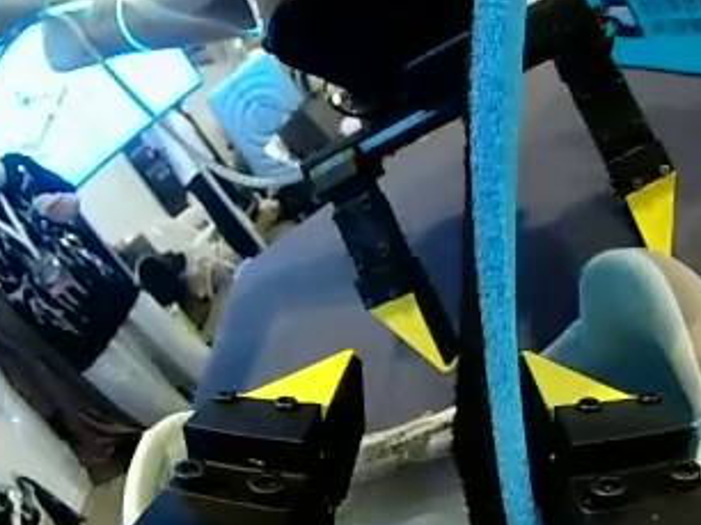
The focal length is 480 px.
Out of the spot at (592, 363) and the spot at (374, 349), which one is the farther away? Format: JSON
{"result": "spot at (374, 349)"}

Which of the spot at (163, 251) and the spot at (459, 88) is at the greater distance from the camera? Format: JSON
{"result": "spot at (163, 251)"}

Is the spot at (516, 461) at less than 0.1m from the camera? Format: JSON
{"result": true}

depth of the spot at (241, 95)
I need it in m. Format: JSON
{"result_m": 2.921}

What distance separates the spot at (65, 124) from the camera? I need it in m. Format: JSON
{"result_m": 1.545}

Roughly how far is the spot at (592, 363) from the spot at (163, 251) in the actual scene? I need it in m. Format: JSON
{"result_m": 4.275}

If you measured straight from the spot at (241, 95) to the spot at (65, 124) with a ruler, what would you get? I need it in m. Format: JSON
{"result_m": 1.543}

